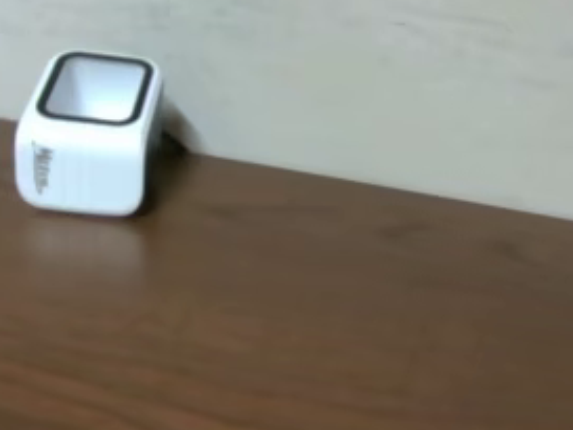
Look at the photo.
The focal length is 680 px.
The width across the white barcode scanner seen at (89, 126) works out to 91 mm.
